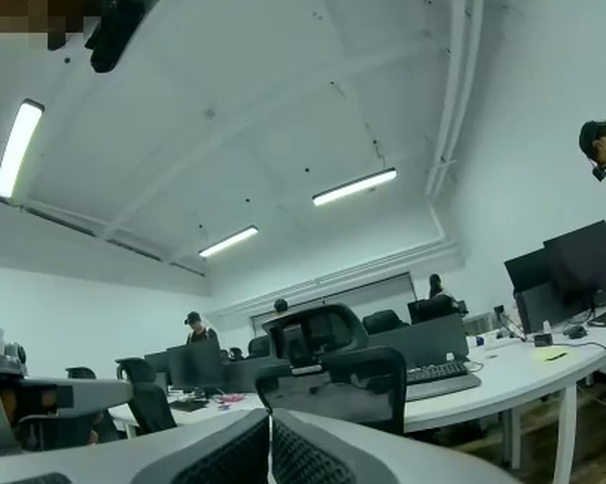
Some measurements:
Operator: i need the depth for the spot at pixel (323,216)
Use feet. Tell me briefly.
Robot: The spot at pixel (323,216) sits 14.8 ft from the camera.
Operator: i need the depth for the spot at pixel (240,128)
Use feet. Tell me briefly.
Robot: The spot at pixel (240,128) sits 8.2 ft from the camera.
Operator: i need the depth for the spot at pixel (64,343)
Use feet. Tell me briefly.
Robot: The spot at pixel (64,343) sits 6.0 ft from the camera.
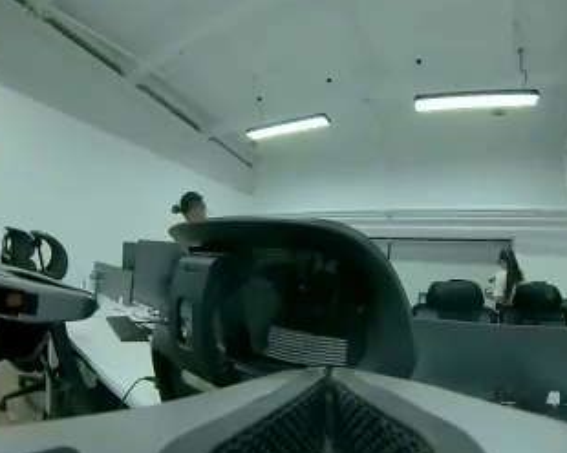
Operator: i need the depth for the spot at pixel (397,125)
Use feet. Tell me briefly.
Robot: The spot at pixel (397,125) sits 11.7 ft from the camera.
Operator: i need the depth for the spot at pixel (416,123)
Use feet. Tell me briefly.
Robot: The spot at pixel (416,123) sits 11.3 ft from the camera.
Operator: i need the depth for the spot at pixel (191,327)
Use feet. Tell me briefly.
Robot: The spot at pixel (191,327) sits 0.8 ft from the camera.
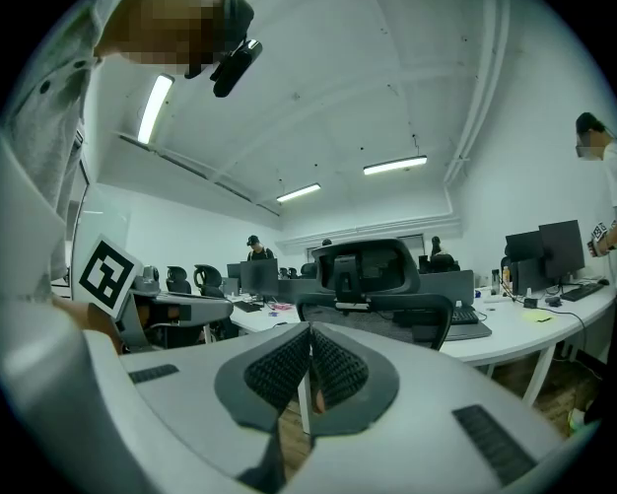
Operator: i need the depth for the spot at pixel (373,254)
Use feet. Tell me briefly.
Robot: The spot at pixel (373,254) sits 1.2 ft from the camera.
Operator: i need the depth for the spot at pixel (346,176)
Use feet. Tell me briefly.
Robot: The spot at pixel (346,176) sits 11.6 ft from the camera.
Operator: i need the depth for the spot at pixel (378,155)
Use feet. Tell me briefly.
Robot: The spot at pixel (378,155) sits 9.2 ft from the camera.
